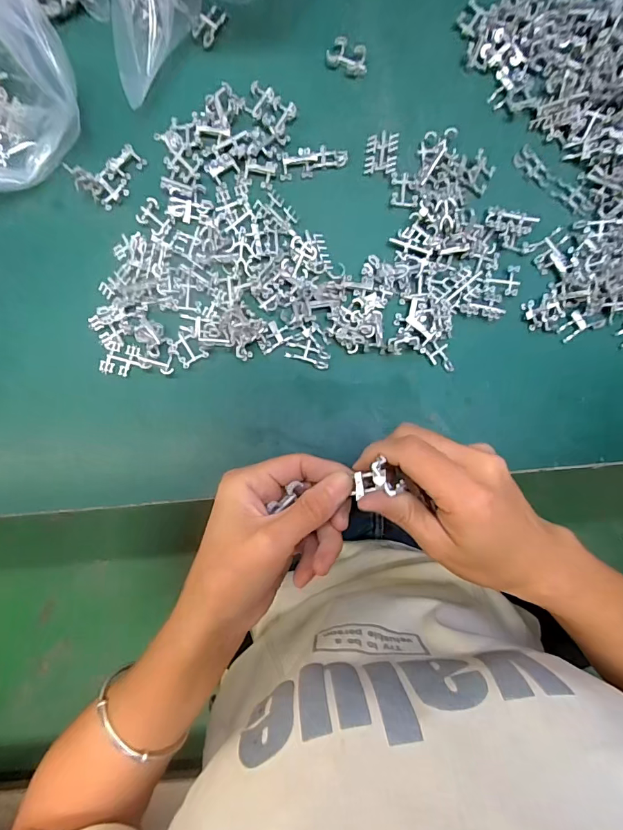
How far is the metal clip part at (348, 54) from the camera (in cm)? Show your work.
Opposite edges: (345, 36), (345, 76)
Actual size ~ 3.1 cm
Size in the image = 76 - 36 = 40 px
Focal length ~ 430 px
Distance = focal length * actual size / size in the image = 430 * 3.1 / 40 = 33.3 cm
